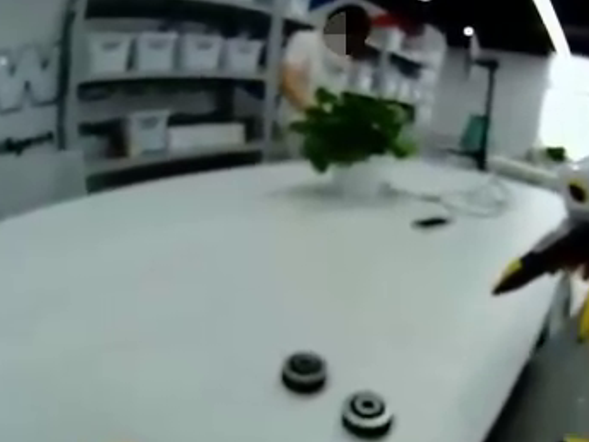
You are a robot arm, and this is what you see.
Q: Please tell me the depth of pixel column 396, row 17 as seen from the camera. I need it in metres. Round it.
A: ~3.77m.
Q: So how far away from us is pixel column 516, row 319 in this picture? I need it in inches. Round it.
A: ~17in.
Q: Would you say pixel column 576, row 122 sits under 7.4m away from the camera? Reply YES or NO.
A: YES.
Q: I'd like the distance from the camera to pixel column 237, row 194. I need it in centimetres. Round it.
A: ~101cm.
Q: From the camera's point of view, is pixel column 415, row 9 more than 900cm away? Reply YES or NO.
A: NO.
